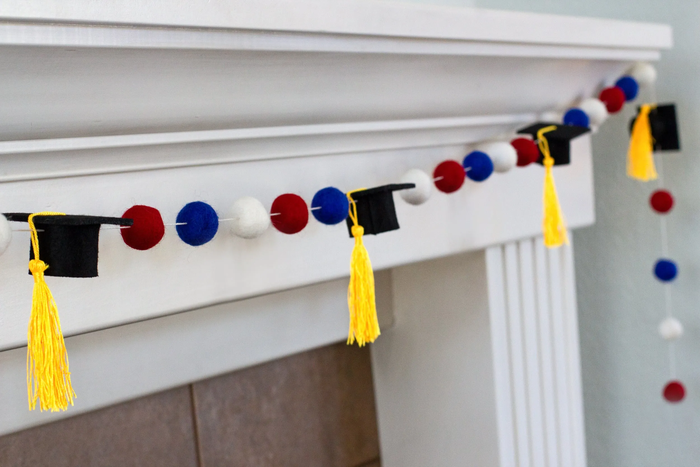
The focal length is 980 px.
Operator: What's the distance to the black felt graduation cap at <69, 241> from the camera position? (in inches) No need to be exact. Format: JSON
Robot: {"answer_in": 19}
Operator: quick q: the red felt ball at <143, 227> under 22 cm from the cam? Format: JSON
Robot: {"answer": false}
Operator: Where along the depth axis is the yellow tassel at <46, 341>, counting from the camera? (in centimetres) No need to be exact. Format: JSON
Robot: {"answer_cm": 50}
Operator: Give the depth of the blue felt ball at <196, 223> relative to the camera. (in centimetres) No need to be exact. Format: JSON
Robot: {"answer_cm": 54}
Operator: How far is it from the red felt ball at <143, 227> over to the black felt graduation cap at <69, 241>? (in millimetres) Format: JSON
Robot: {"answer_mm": 42}
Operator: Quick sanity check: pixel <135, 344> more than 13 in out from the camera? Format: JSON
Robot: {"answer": true}
